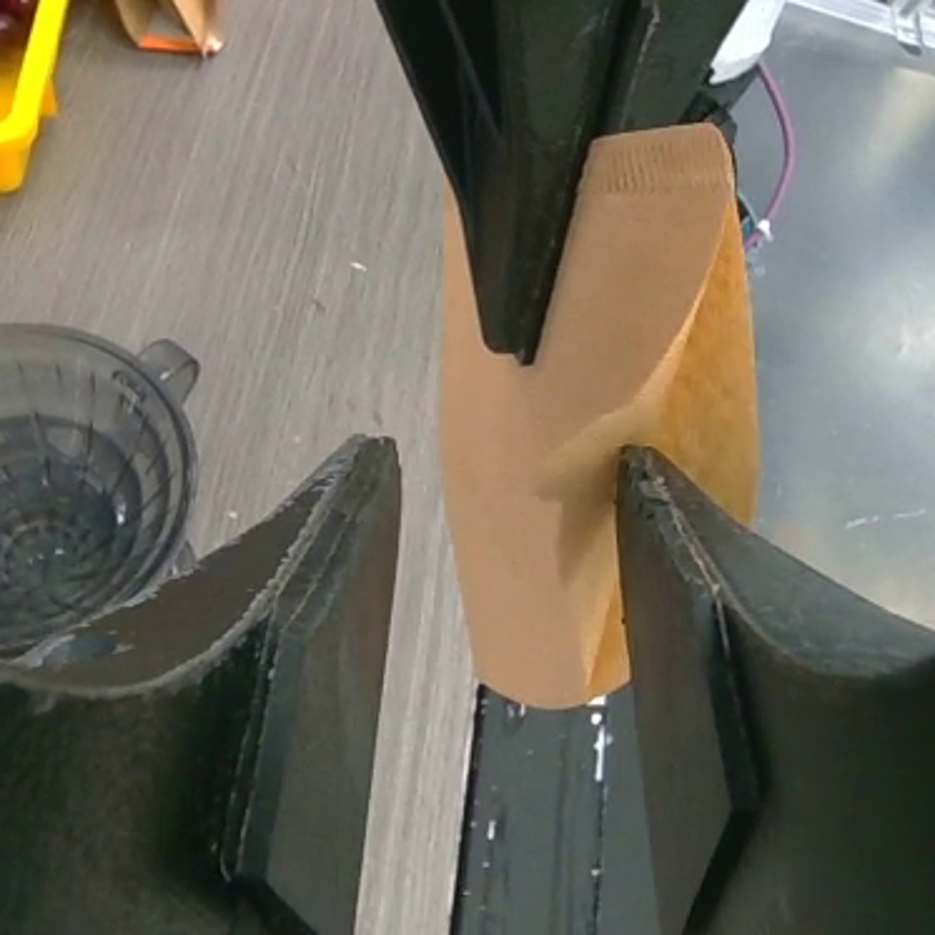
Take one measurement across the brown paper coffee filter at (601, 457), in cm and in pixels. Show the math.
Physical size ≈ 8.5 cm
Edge pixels: (579, 188), (621, 685)
Size in the image = sqrt((621 - 579)^2 + (685 - 188)^2) = 499 px
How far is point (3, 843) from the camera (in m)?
0.04
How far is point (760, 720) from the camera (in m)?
0.06
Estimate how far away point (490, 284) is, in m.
0.17
